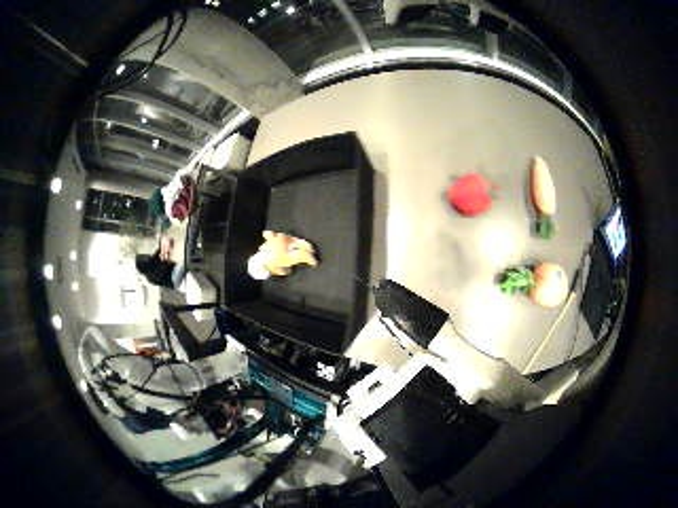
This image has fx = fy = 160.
From where this photo was taken, how far away is the spot at pixel (297, 233)?
Answer: around 45 cm
Can you tell me which is farther away, the spot at pixel (361, 216) or the spot at pixel (293, 153)?
Answer: the spot at pixel (293, 153)
What's the distance between the spot at pixel (293, 153) and the spot at pixel (361, 216)?
Answer: around 23 cm
Distance of the spot at pixel (382, 159) relative to the spot at pixel (373, 274)?
Answer: around 29 cm
between the spot at pixel (248, 352) and the spot at pixel (382, 159) which is further from camera
Answer: the spot at pixel (248, 352)
